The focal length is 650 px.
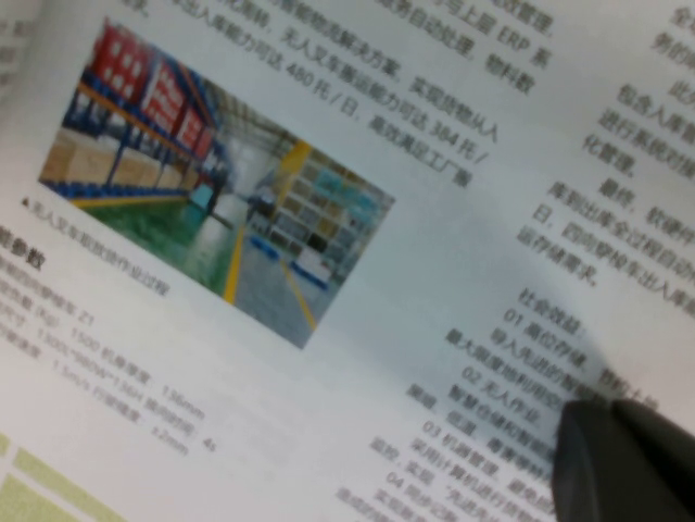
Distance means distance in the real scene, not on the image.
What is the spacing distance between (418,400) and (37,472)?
9.4cm

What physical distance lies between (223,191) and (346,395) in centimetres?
4.7

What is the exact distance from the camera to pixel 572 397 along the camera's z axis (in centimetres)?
12.2

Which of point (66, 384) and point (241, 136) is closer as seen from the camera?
point (241, 136)

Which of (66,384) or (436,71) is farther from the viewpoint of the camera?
(66,384)

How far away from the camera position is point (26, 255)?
14.0 cm

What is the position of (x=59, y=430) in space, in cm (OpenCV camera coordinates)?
(-6.4, 3.4, 14.9)

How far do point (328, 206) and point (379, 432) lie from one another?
47 millimetres

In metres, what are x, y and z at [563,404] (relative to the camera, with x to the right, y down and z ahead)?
(0.041, 0.023, 0.122)

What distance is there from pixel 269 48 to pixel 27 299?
0.249 feet

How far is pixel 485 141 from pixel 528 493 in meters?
0.068

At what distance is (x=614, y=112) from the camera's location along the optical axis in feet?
0.359

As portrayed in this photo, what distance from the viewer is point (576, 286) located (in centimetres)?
11.7

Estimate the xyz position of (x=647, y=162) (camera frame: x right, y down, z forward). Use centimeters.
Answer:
(5.1, -1.9, 11.0)

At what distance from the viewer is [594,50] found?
0.354 feet

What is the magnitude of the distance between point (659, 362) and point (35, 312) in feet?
0.414

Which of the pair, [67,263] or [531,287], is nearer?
[531,287]

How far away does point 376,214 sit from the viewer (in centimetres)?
12.2

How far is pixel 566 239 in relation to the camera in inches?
4.55

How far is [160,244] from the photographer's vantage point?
0.436 ft

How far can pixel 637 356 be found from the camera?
0.385 feet
